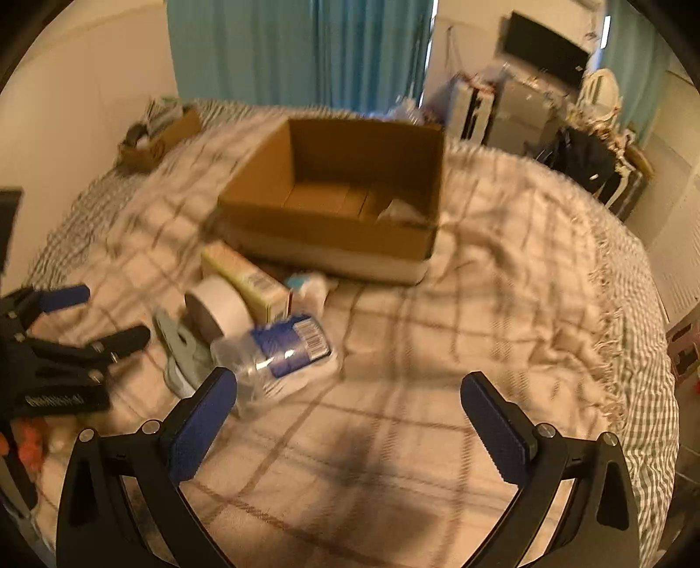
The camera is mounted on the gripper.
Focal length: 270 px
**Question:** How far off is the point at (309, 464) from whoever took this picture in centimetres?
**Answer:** It's roughly 12.3 cm from the lens.

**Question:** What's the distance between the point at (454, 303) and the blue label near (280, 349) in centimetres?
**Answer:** Around 17.1 cm.

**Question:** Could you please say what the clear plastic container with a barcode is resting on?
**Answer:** It is resting on the checked blanket on the bed.

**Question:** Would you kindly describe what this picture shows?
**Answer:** A robot gripper is held over a bed with a plaid blanket, where a few small household items lie near an open brown box, with curtains and a cluttered area in the background.

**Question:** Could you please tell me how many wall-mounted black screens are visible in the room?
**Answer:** There is one black screen on the wall.

